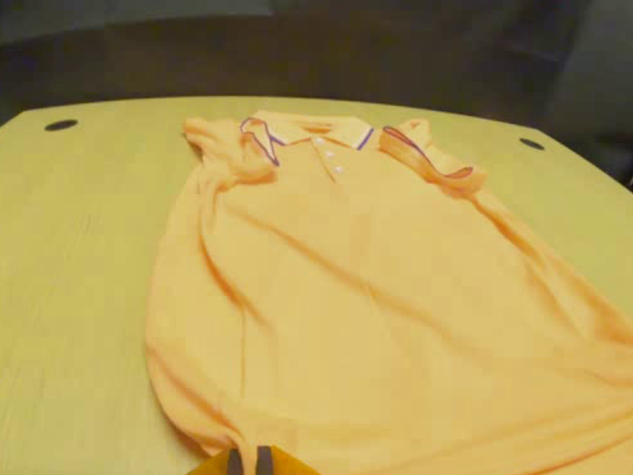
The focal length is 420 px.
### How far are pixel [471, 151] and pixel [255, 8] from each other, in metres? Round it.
approx 0.47 m

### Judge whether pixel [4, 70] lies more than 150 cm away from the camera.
No

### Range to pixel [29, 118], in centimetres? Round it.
The camera is 61 cm from pixel [29, 118].

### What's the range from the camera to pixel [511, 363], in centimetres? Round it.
Close to 24 cm.

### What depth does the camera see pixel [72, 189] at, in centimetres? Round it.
That's 38 cm.

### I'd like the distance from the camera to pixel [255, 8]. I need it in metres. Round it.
Close to 0.64 m.

